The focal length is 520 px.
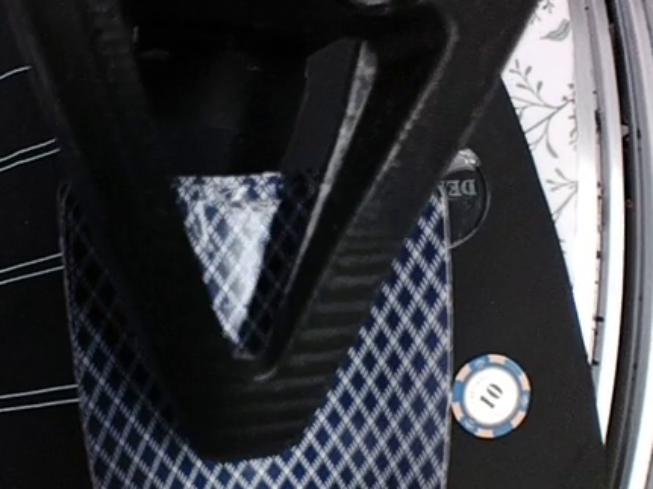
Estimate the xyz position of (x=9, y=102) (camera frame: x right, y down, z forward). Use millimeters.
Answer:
(-214, -101, 299)

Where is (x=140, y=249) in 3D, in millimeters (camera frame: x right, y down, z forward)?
(-19, 0, 50)

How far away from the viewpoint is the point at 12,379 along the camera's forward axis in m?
0.251

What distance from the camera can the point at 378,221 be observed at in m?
0.063

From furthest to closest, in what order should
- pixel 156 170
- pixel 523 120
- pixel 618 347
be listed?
pixel 523 120, pixel 618 347, pixel 156 170

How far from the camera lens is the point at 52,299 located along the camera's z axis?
0.260 meters

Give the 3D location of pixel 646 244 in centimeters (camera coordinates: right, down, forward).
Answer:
(17.8, -0.2, 25.0)

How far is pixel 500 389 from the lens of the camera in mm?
232

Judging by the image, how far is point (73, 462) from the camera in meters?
0.237

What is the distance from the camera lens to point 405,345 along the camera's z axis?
67 mm

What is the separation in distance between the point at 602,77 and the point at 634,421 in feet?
0.648

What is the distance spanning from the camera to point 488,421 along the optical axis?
0.751 feet

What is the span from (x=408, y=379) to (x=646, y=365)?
0.234m

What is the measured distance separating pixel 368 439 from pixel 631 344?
0.239 meters

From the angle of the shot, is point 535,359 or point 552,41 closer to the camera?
point 535,359

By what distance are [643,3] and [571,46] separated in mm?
81

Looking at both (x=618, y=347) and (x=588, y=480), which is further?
(x=618, y=347)

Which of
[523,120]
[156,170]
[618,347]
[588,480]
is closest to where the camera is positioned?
[156,170]

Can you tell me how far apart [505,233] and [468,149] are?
0.158 ft

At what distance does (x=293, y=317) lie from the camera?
0.064 m

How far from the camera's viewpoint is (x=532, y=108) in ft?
0.886

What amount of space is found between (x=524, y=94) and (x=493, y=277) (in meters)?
0.109

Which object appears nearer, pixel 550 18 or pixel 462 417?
pixel 462 417
